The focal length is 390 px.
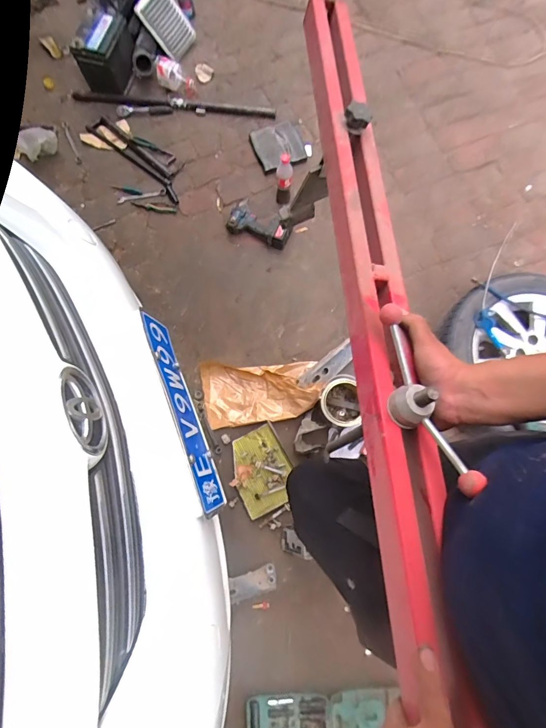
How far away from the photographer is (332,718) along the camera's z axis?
3.950ft

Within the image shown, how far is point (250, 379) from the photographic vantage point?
134.4 cm

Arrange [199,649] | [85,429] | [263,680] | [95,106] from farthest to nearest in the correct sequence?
[95,106], [263,680], [199,649], [85,429]

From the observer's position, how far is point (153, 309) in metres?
1.37

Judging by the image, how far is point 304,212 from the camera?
28.60 inches

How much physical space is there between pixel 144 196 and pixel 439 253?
1096mm

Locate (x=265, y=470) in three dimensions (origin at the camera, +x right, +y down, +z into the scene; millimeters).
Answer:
(-24, 355, 1287)

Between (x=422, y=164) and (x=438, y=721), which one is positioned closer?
(x=438, y=721)

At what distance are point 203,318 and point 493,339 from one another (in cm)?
98.1

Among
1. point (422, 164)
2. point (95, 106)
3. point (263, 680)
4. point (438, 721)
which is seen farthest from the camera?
point (422, 164)

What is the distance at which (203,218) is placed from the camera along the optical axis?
1394mm

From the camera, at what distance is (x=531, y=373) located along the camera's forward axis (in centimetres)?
41.2

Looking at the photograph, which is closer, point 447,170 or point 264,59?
point 264,59

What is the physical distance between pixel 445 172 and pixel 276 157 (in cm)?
73.3

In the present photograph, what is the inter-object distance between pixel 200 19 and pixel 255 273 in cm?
87.8

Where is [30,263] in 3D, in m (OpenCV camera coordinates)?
(-0.394, -0.163, 0.632)

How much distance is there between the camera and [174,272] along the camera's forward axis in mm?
1393

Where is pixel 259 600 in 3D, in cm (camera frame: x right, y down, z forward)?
(-4.2, 75.5, 124.0)

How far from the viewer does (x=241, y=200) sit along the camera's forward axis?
1.37m

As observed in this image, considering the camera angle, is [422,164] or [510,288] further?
[422,164]

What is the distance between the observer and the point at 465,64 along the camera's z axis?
64.10 inches

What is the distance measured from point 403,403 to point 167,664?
1055mm

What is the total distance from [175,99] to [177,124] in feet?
0.26
